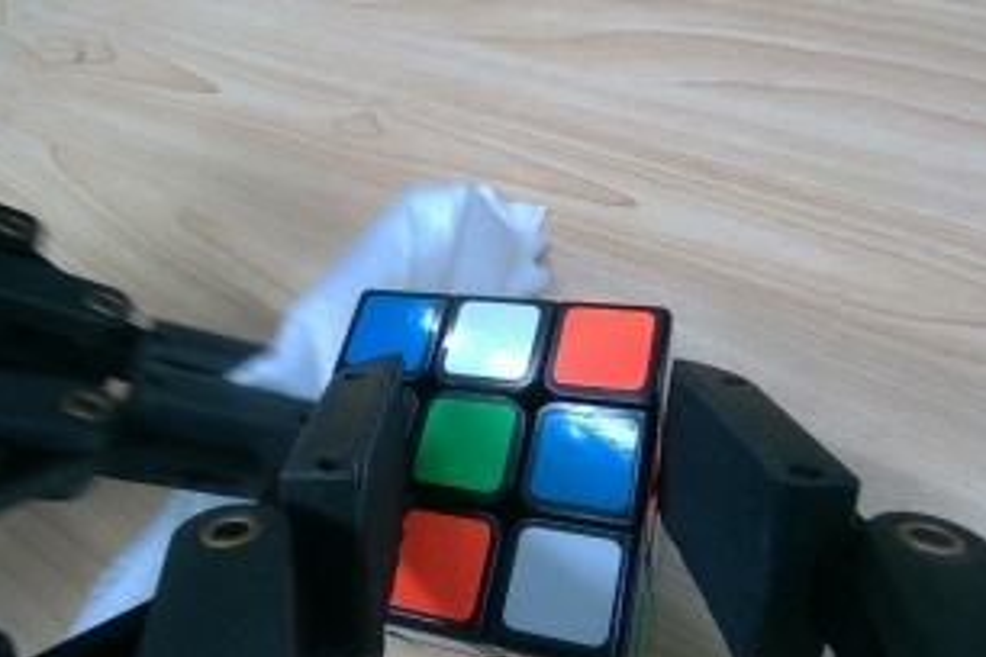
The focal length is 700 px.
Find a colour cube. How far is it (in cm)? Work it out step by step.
Location: (536, 375)
Opposite edges: (478, 644), (508, 301)
Size in pixels = √((508 − 478)² + (644 − 301)²) = 344 px
Actual size ≈ 4.7 cm
Depth = focal length × actual size / size in pixels = 700 × 4.7 / 344 = 9.6 cm
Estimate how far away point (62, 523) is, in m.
0.19
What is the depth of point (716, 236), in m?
0.18
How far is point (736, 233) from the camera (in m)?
0.18
